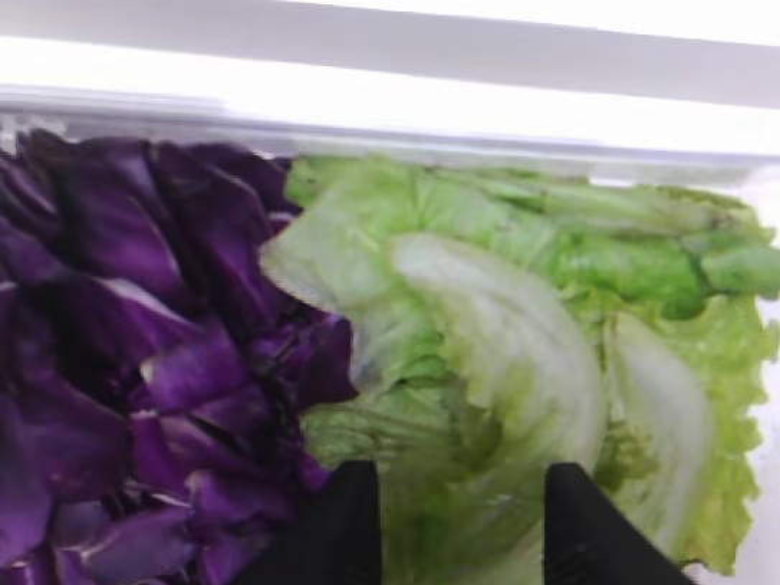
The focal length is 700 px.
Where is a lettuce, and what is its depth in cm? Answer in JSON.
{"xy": [530, 388], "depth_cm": 12.1}
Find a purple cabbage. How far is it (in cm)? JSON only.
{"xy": [138, 388], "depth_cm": 14.3}
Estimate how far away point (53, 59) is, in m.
0.15
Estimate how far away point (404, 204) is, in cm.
12.2
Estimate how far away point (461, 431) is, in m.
0.13
